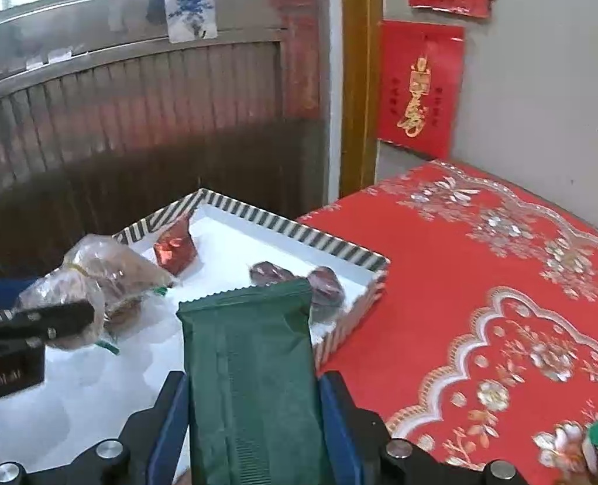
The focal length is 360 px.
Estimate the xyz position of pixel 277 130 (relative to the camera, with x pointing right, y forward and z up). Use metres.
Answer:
(-0.034, 0.627, 0.202)

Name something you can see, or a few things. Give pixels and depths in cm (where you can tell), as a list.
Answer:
- red patterned tablecloth (535, 314): 29.1 cm
- clear bag (96, 279)
- dark green snack packet (254, 390): 10.6 cm

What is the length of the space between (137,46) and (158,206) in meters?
0.24

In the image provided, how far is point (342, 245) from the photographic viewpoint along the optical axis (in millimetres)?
306

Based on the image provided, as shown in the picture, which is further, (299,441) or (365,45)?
(365,45)

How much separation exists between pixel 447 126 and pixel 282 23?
33.5cm

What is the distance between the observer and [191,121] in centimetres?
49.8

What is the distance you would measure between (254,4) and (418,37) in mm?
308

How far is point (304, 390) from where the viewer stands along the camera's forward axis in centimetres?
10.8

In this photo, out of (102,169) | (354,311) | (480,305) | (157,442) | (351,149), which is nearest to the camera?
(157,442)

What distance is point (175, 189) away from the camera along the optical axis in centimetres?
52.8

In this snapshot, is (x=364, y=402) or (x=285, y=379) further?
(x=364, y=402)

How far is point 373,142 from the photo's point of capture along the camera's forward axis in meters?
0.74

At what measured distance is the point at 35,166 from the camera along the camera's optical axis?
1.163 ft

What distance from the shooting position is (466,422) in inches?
7.99

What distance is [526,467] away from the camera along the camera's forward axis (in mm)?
169

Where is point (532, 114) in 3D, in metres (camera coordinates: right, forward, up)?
(0.399, 0.488, 0.227)

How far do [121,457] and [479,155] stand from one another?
68.4 centimetres
